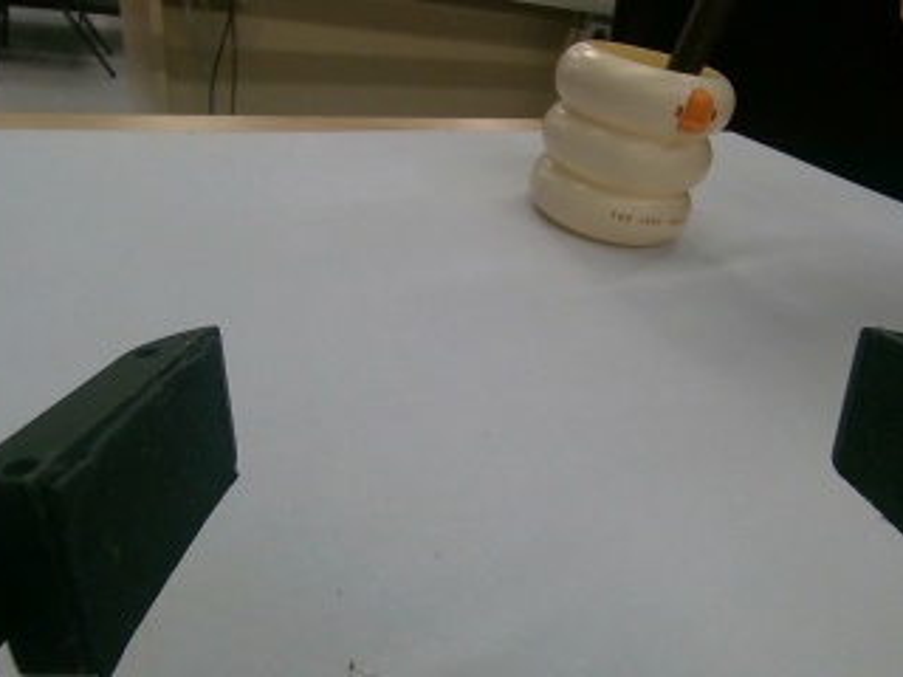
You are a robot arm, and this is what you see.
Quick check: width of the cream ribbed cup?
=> 10 cm
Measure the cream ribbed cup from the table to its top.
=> 10 cm
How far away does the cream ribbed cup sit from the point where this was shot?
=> 33 cm
